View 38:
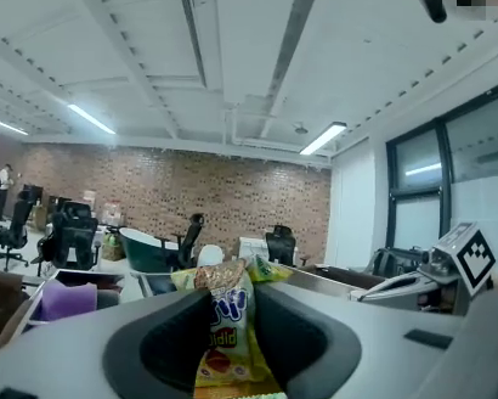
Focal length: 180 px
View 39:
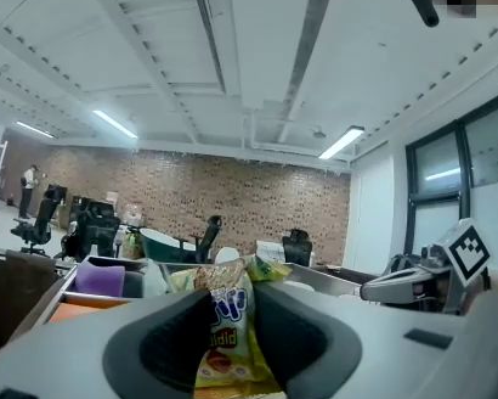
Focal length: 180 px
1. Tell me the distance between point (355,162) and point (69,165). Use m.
6.66
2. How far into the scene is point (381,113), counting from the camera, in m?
2.20
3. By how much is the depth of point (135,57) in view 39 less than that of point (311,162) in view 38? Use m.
2.23
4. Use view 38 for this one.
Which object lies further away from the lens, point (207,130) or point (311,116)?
point (207,130)
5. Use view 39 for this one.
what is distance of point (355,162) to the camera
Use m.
3.52
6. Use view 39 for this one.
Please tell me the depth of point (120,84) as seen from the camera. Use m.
2.02
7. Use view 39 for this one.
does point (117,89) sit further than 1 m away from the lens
Yes
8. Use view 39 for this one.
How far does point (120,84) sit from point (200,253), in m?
2.73
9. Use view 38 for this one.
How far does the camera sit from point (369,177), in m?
2.61
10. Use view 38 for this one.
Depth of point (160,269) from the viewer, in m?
2.48
